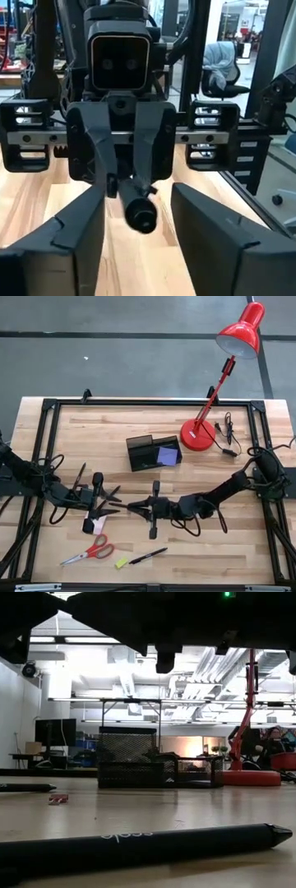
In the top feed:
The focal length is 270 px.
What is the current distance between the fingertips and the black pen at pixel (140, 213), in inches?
0.3 in

